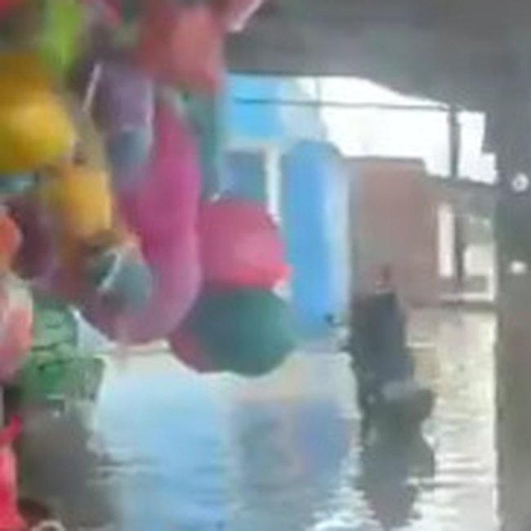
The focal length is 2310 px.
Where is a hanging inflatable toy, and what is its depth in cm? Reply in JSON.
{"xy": [162, 235], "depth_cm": 418.4}
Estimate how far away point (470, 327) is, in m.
4.824
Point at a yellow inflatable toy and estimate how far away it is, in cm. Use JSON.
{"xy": [77, 200], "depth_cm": 398.8}
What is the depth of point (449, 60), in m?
4.742
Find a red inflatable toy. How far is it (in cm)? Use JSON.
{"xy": [240, 245], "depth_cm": 437.0}
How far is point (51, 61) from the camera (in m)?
3.917
